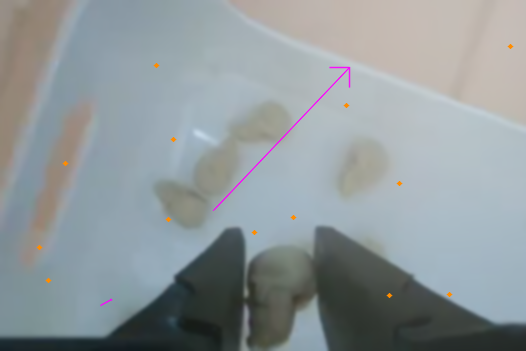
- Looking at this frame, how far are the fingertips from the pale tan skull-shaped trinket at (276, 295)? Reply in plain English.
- Distance from the claw tips to the pale tan skull-shaped trinket at (276, 295) is estimated at 0.8 inches.
